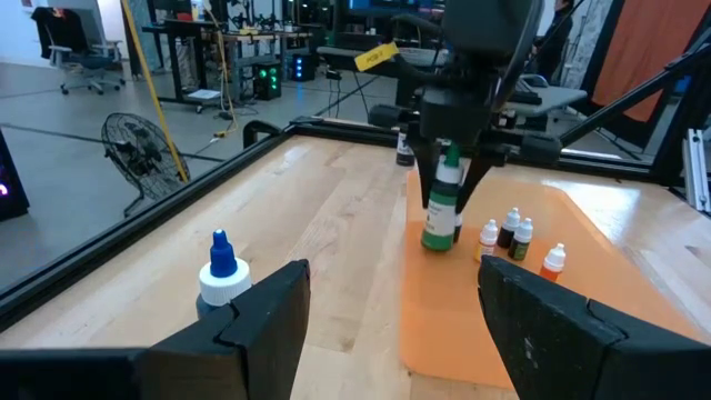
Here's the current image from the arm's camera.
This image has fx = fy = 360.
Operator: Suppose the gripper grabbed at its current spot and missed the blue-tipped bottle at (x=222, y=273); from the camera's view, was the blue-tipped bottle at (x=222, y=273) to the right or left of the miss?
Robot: left
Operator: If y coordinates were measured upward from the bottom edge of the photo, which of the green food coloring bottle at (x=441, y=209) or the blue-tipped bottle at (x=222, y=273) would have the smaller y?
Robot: the blue-tipped bottle
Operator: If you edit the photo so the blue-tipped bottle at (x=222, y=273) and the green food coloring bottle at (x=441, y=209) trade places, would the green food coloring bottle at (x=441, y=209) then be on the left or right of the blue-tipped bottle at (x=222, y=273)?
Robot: left
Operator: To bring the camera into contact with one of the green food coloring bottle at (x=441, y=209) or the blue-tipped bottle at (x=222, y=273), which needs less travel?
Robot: the blue-tipped bottle
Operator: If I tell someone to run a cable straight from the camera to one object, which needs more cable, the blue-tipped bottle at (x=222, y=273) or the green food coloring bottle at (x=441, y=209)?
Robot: the green food coloring bottle
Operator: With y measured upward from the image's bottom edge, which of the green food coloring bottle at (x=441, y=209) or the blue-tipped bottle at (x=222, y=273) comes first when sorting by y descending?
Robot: the green food coloring bottle
